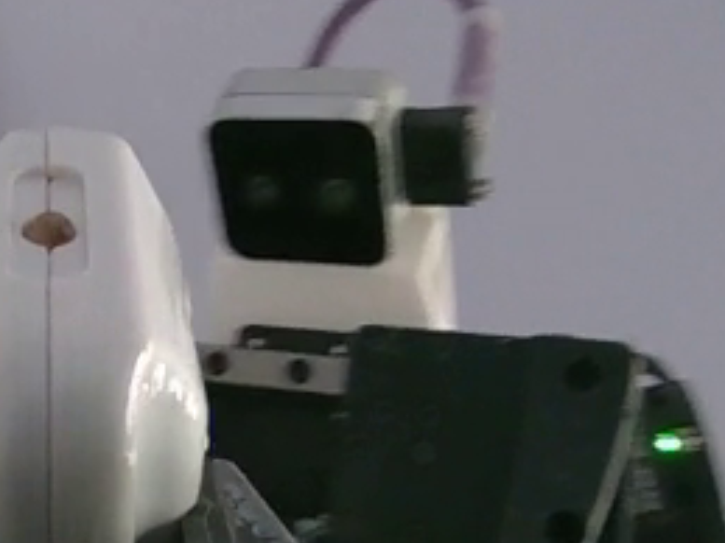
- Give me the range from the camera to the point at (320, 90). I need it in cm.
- 27.9 centimetres
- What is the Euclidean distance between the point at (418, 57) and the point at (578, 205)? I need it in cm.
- 14.1 centimetres
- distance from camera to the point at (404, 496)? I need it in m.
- 0.252 metres
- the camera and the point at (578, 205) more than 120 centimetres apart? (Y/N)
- N
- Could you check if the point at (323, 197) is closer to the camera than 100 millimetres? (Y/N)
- N
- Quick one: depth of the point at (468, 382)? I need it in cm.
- 26.0 centimetres
